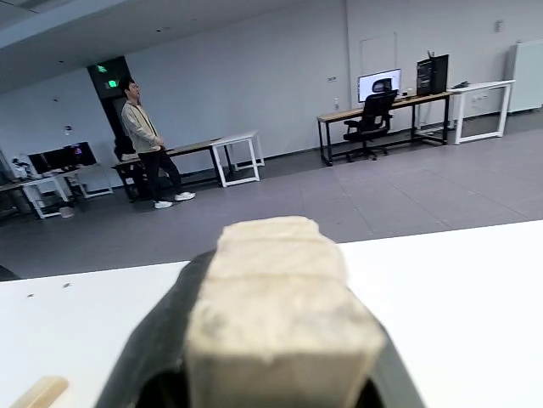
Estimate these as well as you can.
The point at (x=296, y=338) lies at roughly 51 millimetres from the camera.
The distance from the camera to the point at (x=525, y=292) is 268 millimetres.
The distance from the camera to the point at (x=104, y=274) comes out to 494 millimetres.
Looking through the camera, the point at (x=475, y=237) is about 364 millimetres away.
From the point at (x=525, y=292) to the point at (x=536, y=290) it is 11 millimetres.
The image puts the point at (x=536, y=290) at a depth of 266 millimetres.
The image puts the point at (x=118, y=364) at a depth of 63 millimetres.
